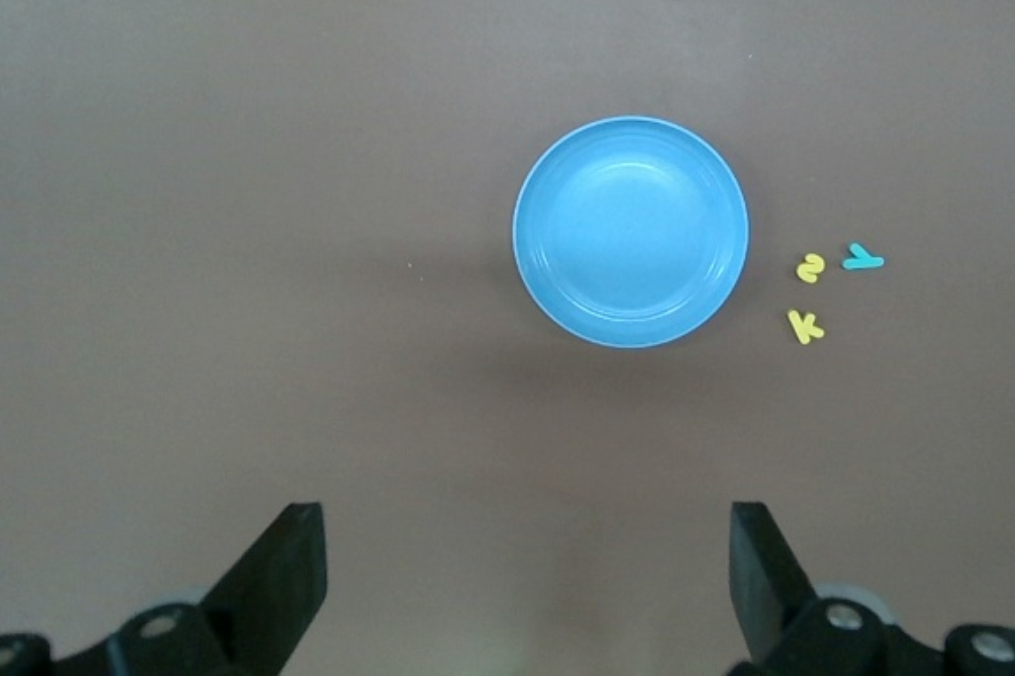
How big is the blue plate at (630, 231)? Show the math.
Real span ≈ 19.7 cm
Opposite edges: (547, 314), (713, 149)
Span in pixels = √((713 - 547)² + (314 - 149)²) = 234 px
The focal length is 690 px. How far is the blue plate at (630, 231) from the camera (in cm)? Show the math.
Distance = focal length × real span / span in pixels = 690 × 19.7 / 234 = 58.1 cm
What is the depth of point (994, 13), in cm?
55.7
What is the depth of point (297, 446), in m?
0.655
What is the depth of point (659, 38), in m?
0.572
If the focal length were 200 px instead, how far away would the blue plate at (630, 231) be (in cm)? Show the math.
Distance = focal length × real span / span in pixels = 200 × 19.7 / 234 = 16.8 cm
